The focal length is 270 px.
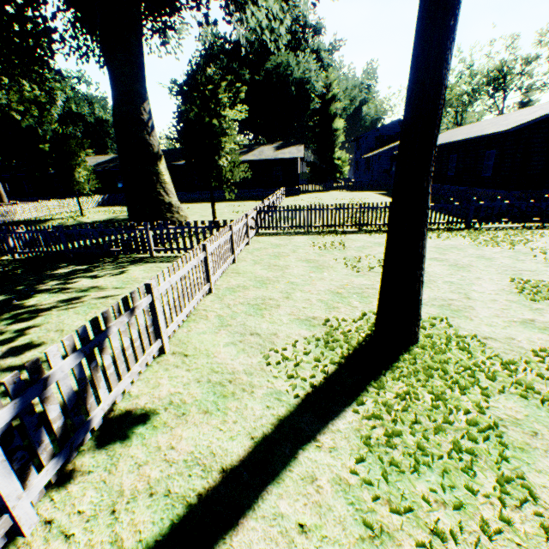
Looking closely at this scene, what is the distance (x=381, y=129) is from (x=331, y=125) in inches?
453

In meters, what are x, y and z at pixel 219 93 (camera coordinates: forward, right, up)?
(12.93, -2.61, 8.51)

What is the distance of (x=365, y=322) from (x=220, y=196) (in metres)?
33.1

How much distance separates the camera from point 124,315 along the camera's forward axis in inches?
144

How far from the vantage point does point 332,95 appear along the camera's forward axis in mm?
37562

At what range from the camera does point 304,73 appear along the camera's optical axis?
133 ft

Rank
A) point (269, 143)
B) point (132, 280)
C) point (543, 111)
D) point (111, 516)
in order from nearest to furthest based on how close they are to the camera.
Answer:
point (111, 516), point (132, 280), point (543, 111), point (269, 143)

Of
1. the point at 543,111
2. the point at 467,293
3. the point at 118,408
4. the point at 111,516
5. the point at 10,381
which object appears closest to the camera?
the point at 10,381

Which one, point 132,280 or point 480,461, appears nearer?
point 480,461

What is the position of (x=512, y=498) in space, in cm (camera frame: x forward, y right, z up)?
(242, 210, -197)

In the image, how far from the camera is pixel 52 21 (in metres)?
15.4

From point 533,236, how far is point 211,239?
1221cm

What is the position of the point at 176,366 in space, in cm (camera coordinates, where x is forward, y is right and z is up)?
(433, -155, -145)

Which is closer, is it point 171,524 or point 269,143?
point 171,524

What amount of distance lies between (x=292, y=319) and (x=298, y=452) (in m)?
2.82

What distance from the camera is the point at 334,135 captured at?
39.9 metres

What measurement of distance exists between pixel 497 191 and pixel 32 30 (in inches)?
1170

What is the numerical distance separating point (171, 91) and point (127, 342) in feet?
45.5

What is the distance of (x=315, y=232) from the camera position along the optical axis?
1350 centimetres

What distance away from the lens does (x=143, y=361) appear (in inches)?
160

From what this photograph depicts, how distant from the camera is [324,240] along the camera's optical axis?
11.7m

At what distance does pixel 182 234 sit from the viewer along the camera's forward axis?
10297 mm

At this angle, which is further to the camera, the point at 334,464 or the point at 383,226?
the point at 383,226
